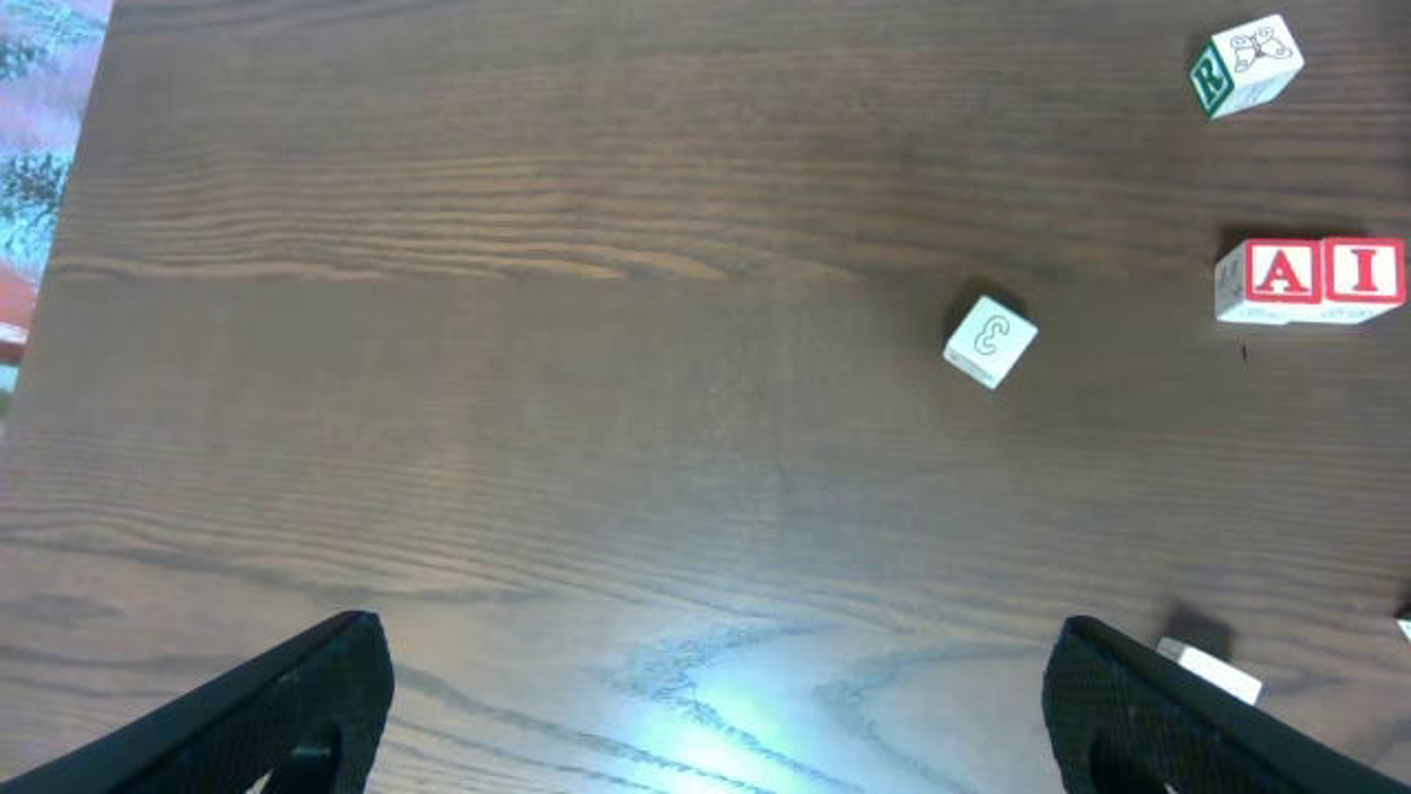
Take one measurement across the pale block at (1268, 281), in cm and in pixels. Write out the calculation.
True size ≈ 3.8 cm
Edges: (1268, 241), (1268, 323)
Size in pixels = 323 - 241 = 82 px
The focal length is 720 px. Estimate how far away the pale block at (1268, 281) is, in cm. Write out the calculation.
Distance from the camera = focal length * true size / size in pixels = 720 * 3.8 / 82 = 33.4 cm
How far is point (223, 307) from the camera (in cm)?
47.7
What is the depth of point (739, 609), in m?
0.367
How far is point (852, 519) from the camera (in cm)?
36.3
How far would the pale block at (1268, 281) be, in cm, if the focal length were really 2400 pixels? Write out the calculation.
Distance from the camera = focal length * true size / size in pixels = 2400 * 3.8 / 82 = 111.2 cm
